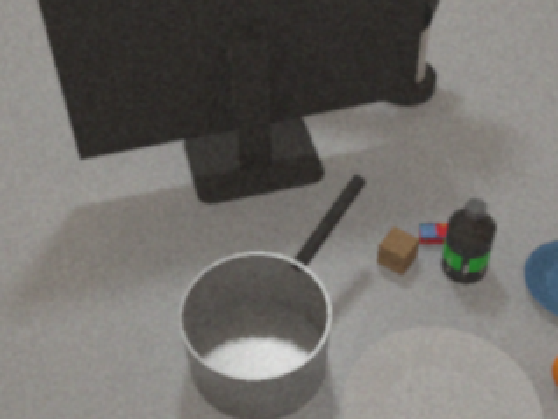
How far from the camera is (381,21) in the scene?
1353 millimetres

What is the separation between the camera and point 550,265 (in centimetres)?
134.3

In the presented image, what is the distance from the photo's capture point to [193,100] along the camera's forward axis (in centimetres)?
137.5

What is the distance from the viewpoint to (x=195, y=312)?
1.238 m

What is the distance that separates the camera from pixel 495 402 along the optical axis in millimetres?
1196

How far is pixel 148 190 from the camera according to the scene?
57.90 inches

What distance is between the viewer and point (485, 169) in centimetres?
148.5

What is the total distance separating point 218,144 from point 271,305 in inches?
13.73

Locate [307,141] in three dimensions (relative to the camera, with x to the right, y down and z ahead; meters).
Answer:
(0.050, -0.119, 1.525)

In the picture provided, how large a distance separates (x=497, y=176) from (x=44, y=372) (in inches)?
30.93

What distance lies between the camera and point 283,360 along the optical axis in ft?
4.087

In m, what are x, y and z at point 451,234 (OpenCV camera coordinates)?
(0.247, 0.035, 1.272)

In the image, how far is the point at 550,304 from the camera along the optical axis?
1.289 meters

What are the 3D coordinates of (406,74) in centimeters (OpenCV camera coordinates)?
(21.0, -22.3, 144.9)
